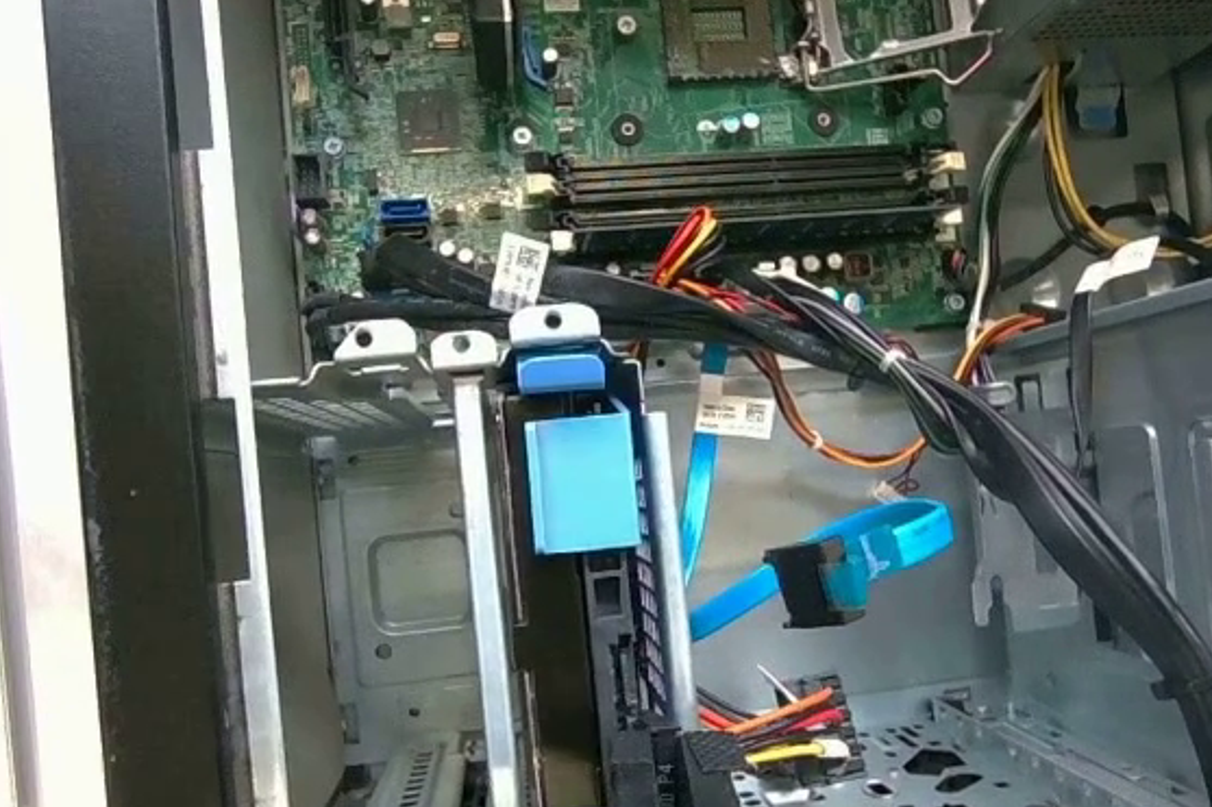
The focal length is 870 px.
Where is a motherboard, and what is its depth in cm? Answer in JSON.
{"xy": [562, 77], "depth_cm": 31.4}
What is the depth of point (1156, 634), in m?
0.209
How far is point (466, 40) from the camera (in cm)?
31.1
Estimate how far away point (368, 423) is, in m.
0.284
